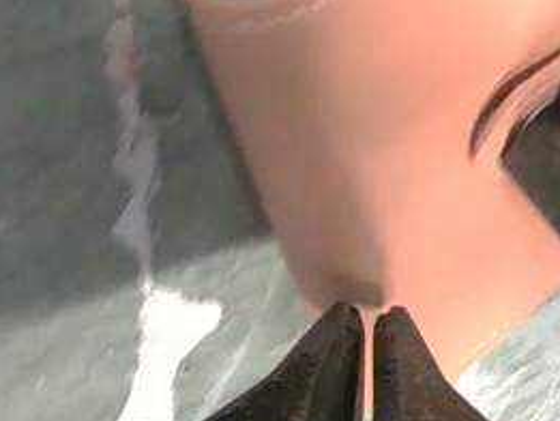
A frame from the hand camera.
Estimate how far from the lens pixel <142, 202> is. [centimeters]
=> 13.8 centimeters
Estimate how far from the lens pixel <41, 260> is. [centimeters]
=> 13.4 centimeters
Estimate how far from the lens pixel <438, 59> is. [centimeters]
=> 12.6 centimeters
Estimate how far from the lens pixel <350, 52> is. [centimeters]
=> 11.6 centimeters
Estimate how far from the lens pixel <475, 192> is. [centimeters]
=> 14.8 centimeters
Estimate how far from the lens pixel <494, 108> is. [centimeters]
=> 14.0 centimeters
